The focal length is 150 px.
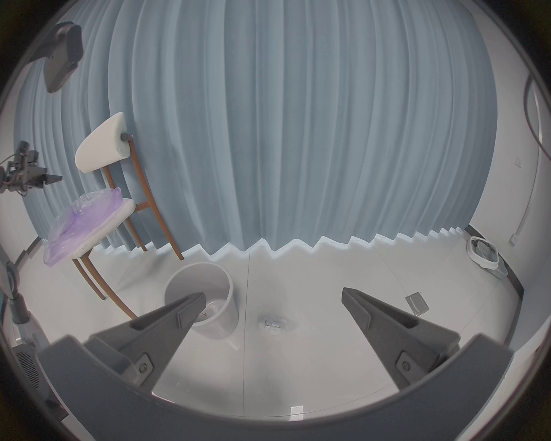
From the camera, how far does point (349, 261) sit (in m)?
0.715

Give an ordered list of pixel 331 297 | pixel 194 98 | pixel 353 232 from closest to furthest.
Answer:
pixel 194 98, pixel 331 297, pixel 353 232

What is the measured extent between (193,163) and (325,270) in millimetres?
760

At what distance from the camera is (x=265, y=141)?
0.544m

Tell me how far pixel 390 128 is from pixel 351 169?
26.7 centimetres

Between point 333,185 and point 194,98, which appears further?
point 333,185

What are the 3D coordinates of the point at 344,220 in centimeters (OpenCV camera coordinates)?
(36.6, -0.7, 74.0)

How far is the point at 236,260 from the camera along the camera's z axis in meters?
0.776

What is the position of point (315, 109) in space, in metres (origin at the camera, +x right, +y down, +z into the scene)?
(0.157, -0.432, 0.479)

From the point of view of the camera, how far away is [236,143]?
0.515 m

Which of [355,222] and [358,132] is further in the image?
[355,222]

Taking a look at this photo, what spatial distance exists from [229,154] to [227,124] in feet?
0.362

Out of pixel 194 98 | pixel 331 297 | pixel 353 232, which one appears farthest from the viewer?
pixel 353 232

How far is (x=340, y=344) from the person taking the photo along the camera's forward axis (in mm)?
402

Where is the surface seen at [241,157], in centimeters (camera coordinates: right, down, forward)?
(-13.3, -25.3, 55.3)

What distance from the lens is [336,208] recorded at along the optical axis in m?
0.719

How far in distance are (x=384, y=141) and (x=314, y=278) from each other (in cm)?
69.6

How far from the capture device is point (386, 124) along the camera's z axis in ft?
1.530

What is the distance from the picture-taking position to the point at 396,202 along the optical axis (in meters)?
0.677

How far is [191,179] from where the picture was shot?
1.799 feet

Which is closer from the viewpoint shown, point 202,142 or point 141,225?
point 202,142

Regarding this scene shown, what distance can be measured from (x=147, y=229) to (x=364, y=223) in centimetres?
126.2

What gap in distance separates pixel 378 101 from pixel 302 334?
94.6 centimetres
